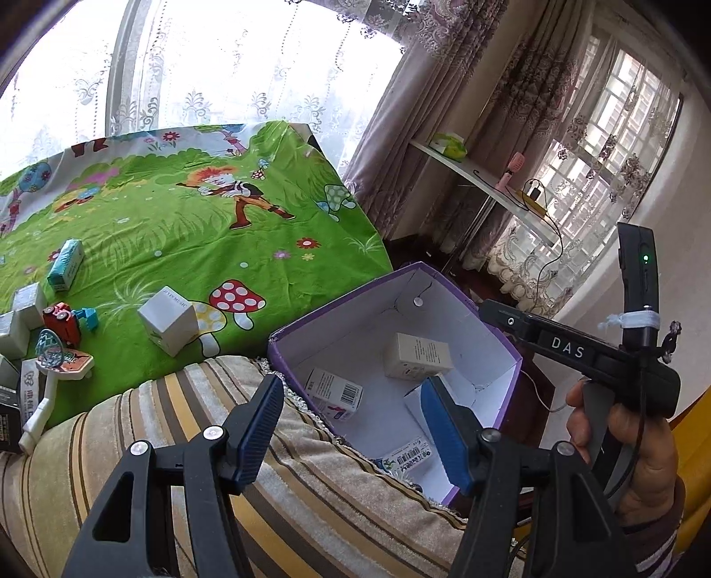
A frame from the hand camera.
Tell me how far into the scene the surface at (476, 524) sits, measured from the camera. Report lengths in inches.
1.7in
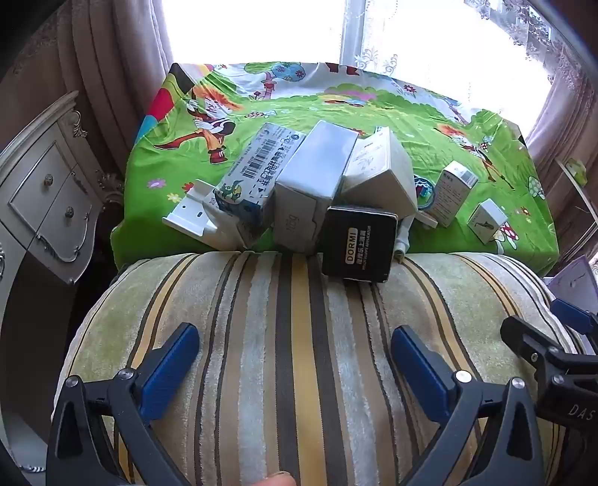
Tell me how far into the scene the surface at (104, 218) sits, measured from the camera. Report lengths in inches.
20.7in
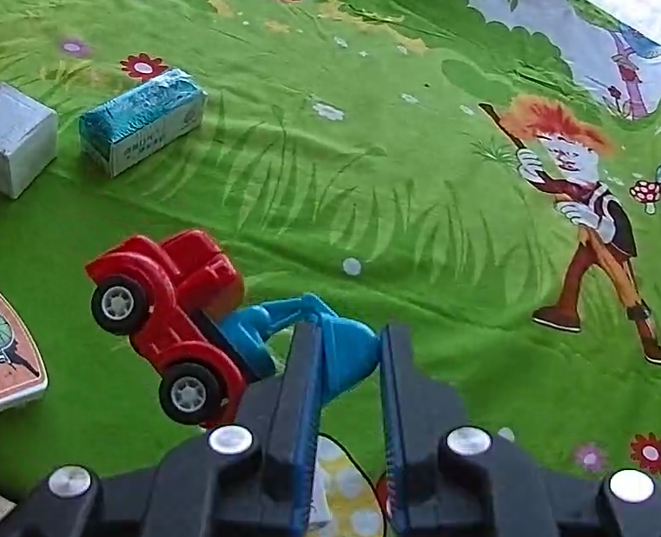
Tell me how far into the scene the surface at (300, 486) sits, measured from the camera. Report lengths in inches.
2.9in
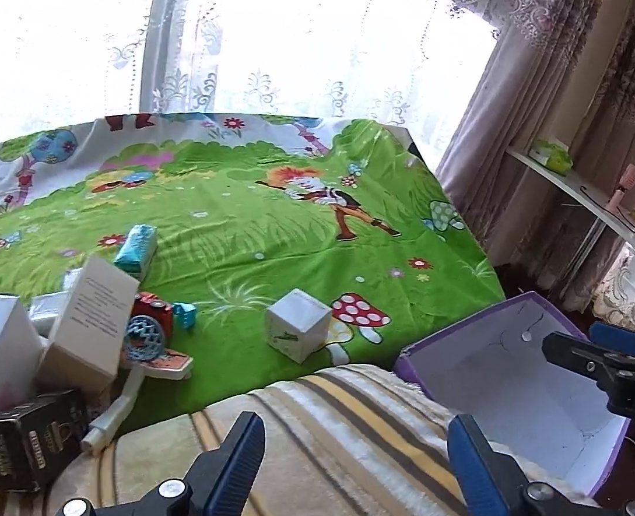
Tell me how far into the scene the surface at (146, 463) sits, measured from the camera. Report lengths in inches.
5.9in
